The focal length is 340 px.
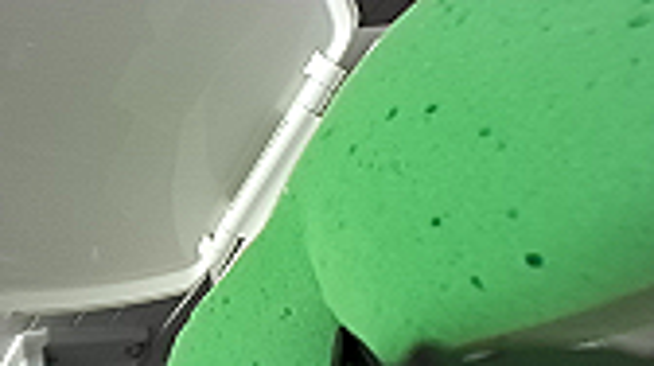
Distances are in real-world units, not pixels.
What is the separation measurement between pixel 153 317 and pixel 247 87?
2.732 ft

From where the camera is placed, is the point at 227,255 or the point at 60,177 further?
the point at 227,255

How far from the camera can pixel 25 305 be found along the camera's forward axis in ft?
0.847

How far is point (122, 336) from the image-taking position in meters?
0.831

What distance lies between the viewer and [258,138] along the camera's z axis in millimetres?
290

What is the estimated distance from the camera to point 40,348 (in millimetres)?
684

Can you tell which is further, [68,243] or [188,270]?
[188,270]

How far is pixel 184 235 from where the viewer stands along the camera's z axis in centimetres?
30.8

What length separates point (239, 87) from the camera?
268mm

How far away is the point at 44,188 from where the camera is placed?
24.4 centimetres

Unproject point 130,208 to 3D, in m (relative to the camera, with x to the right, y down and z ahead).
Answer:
(-0.153, 0.018, 0.278)

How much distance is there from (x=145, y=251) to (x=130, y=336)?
2.330 feet

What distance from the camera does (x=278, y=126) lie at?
290mm

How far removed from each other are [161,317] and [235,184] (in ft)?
2.538

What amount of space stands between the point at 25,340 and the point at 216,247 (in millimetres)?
668

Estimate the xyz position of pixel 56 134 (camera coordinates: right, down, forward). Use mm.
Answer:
(-180, -36, 232)
